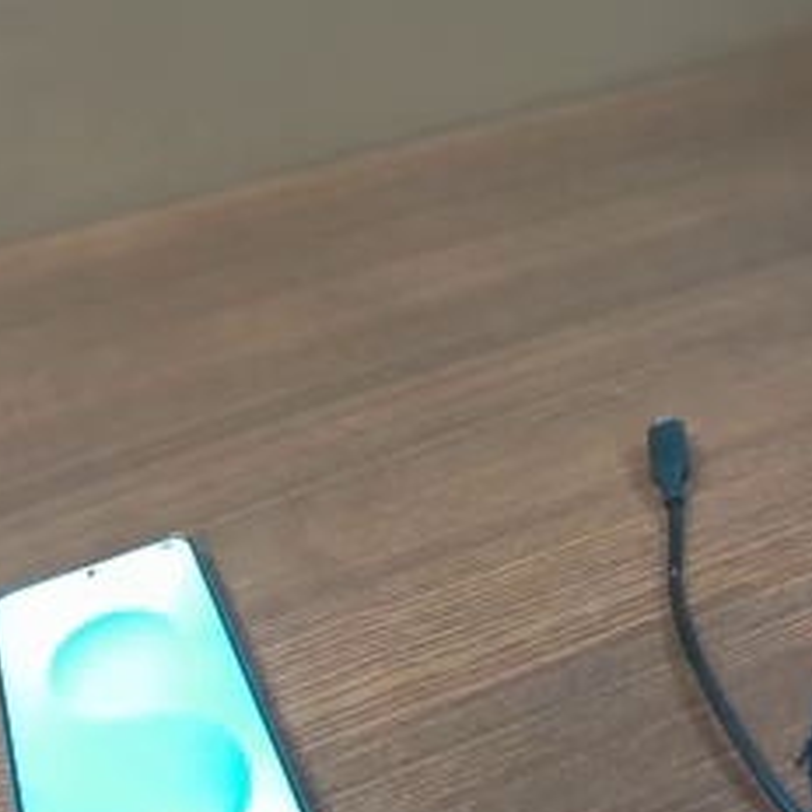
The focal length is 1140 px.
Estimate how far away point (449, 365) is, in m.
0.458
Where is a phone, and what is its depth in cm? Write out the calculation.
Pixel: (159, 799)
Endpoints: (19, 808), (268, 722)
Size in the image = √((268 - 19)² + (808 - 722)²) = 263 px
Physical size ≈ 6.8 cm
Depth = focal length × physical size / size in the image = 1140 × 6.8 / 263 = 29.5 cm
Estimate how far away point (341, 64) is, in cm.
64.1
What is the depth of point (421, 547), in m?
0.368
